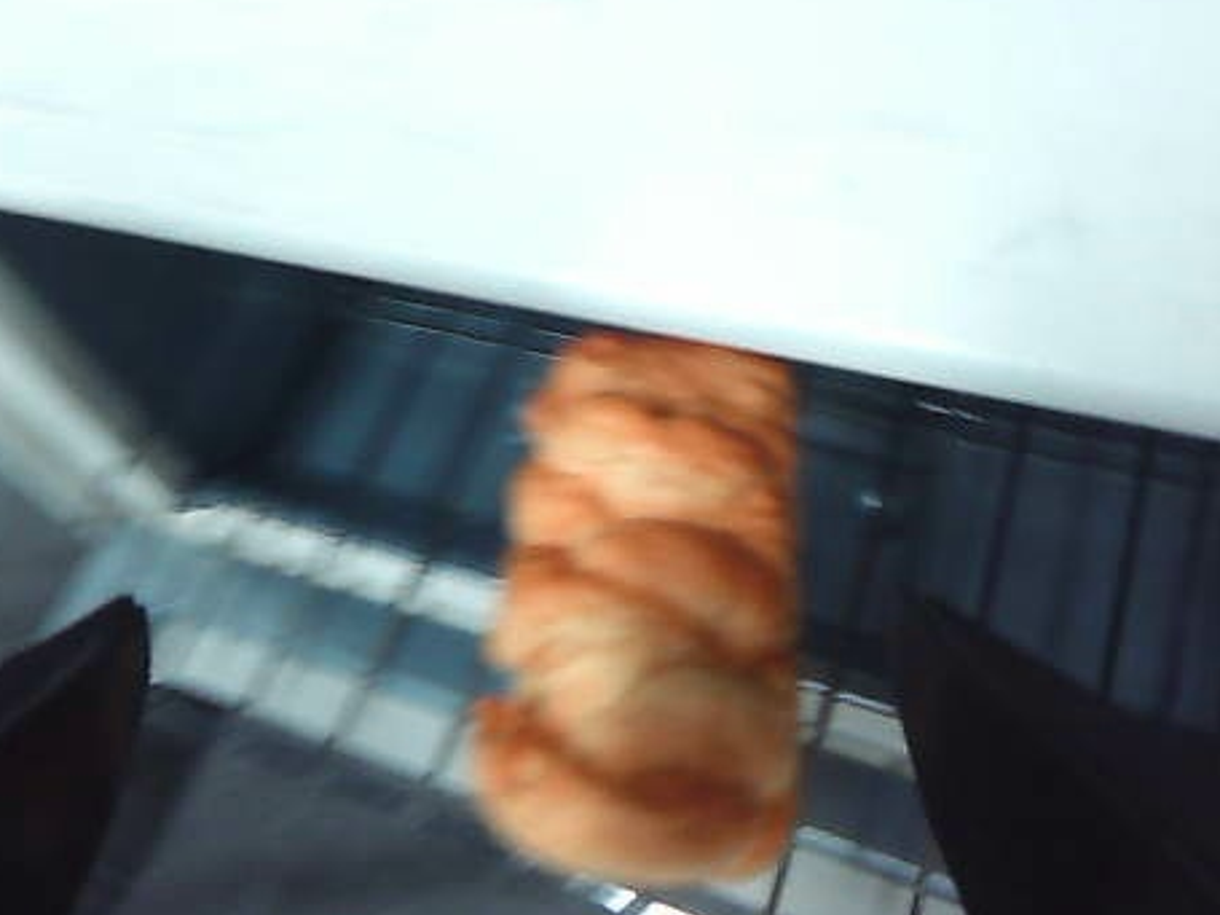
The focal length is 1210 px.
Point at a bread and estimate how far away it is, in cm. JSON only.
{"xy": [636, 760], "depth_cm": 19.2}
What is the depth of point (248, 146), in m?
0.170
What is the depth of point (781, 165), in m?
0.143
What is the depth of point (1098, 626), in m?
0.293
